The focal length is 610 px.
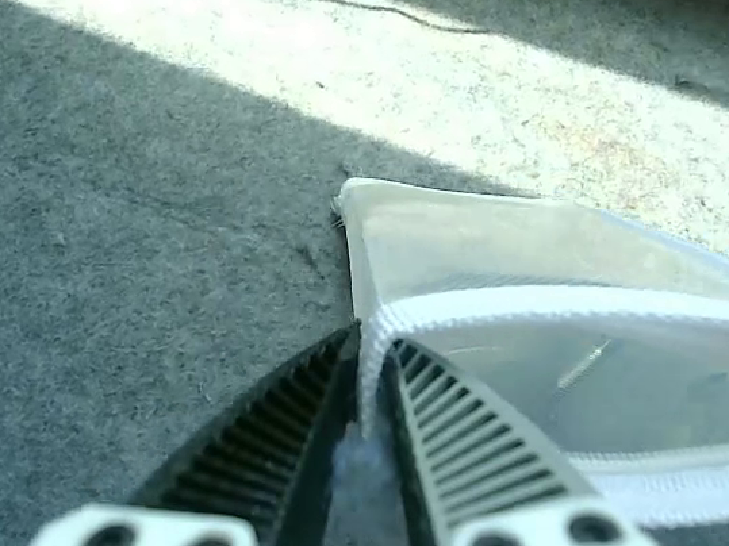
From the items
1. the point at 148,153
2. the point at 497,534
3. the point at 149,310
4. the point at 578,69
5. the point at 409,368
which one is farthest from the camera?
the point at 578,69

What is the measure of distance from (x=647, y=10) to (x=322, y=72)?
0.201 m

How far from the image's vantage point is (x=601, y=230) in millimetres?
311

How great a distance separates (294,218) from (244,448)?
22.5 cm

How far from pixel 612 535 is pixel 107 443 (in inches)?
10.11

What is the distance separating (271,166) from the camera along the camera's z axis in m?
0.321

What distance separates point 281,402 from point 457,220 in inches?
8.20

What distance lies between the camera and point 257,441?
0.099 meters

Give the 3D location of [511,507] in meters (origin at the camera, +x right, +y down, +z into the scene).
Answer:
(0.020, 0.031, 0.082)

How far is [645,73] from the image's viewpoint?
1.144ft

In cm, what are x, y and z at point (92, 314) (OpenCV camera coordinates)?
(-12.9, 1.9, 29.6)

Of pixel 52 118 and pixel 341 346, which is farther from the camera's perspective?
pixel 52 118

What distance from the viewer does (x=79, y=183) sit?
313mm

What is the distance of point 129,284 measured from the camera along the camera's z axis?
0.987ft

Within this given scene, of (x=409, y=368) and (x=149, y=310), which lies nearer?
(x=409, y=368)

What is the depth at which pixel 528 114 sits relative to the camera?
0.338 metres

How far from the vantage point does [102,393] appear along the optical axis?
287mm

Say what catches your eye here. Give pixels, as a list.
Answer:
- pouch [560,266]
